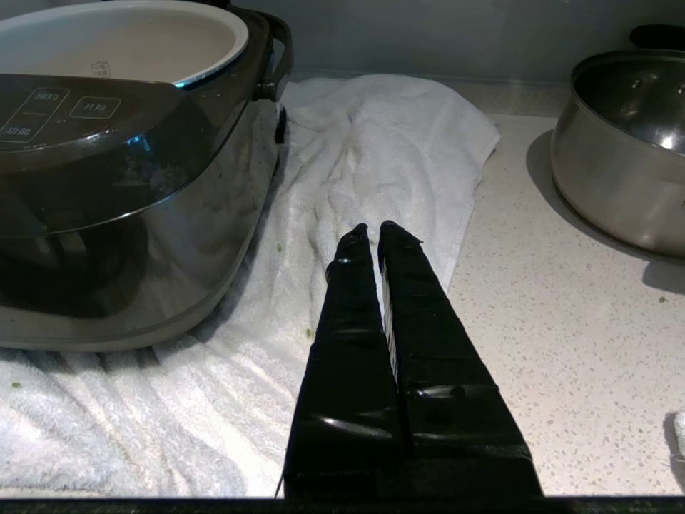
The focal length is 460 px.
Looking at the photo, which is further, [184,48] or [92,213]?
[184,48]

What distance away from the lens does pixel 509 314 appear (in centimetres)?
38.8

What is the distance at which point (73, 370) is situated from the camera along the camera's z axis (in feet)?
1.083

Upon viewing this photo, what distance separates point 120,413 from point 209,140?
19.2 cm

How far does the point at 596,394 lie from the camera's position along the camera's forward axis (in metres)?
0.338

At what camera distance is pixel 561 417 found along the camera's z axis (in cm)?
32.5

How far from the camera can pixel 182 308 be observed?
298 mm

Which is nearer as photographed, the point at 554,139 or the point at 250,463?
the point at 250,463

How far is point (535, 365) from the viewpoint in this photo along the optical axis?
353mm

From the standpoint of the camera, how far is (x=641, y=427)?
32.0 cm

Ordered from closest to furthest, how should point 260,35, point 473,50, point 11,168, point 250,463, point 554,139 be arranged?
1. point 11,168
2. point 250,463
3. point 260,35
4. point 554,139
5. point 473,50

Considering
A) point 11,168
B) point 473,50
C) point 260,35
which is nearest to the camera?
point 11,168

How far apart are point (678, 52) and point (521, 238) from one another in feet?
0.933

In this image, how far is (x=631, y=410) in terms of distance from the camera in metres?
0.330

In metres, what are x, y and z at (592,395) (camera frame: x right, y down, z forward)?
(0.186, 0.103, 0.337)

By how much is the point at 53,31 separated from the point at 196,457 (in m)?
0.400

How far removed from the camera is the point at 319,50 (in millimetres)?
633

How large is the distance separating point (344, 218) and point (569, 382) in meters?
0.227

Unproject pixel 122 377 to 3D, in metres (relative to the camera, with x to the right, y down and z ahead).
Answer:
(-0.158, 0.086, 0.326)

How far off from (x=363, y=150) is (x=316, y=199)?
8.5cm

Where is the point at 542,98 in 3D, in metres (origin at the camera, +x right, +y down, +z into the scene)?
(0.275, -0.217, 0.626)

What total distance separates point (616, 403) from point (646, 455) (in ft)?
0.125
